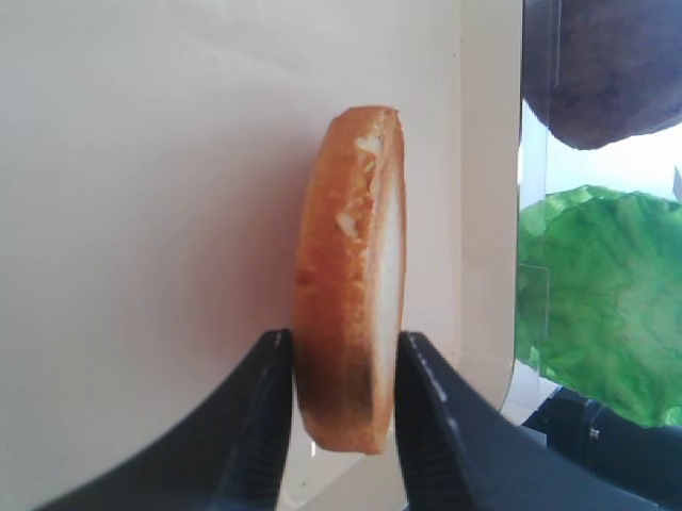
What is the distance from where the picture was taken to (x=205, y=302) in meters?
0.15

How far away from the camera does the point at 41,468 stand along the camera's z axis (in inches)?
4.87

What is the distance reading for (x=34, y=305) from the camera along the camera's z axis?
118mm

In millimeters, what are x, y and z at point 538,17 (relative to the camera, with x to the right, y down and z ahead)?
(88, -97, 237)

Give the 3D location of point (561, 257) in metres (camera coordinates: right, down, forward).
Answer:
(0.114, 0.013, 0.274)

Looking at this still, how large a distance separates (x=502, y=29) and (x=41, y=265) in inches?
7.65

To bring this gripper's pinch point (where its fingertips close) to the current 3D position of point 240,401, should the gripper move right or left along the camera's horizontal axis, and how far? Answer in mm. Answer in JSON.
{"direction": "left", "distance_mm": 18}

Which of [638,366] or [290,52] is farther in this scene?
[638,366]

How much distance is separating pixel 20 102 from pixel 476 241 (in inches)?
7.64

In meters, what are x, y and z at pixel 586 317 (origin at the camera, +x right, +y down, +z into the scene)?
(0.128, 0.045, 0.275)

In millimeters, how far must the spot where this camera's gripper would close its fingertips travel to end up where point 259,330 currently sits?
54

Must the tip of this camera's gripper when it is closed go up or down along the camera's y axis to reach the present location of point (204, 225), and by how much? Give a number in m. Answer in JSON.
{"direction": "up", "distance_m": 0.030}

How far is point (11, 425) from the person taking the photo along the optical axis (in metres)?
0.12

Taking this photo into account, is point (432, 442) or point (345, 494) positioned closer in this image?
point (432, 442)

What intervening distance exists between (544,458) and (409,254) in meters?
0.15

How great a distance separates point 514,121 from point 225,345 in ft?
0.51

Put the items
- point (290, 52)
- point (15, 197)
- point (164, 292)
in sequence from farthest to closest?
point (290, 52) → point (164, 292) → point (15, 197)

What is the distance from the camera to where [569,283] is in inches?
10.85

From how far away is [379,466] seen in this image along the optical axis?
8.49 inches

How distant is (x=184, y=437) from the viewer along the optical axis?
0.07 metres

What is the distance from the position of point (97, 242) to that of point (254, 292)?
0.05 m

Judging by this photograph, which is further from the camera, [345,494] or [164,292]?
[345,494]

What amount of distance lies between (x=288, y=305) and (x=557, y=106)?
0.514 feet

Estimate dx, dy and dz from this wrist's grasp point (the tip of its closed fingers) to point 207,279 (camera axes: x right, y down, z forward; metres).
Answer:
(-0.040, -0.014, 0.029)

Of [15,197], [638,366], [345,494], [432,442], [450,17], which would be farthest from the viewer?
[638,366]

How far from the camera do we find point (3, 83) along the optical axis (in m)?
0.11

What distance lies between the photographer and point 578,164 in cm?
36.2
